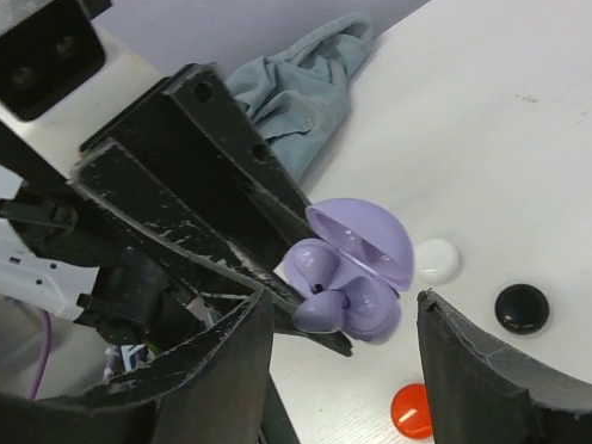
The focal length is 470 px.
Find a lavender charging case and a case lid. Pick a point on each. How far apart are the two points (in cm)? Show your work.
Lavender charging case: pixel (349, 272), depth ≈ 16.1 cm
Case lid: pixel (357, 227), depth ≈ 15.4 cm
Offset in the image plane ≈ 1.6 cm
Depth offset = 16.1 - 15.4 = 0.7 cm
Straight-line distance = √(offset in the image plane² + depth offset²) = √(1.6² + 0.7²) = 1.7 cm
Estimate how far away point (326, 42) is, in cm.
67.3
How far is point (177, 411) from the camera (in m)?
0.065
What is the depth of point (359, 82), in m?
0.676
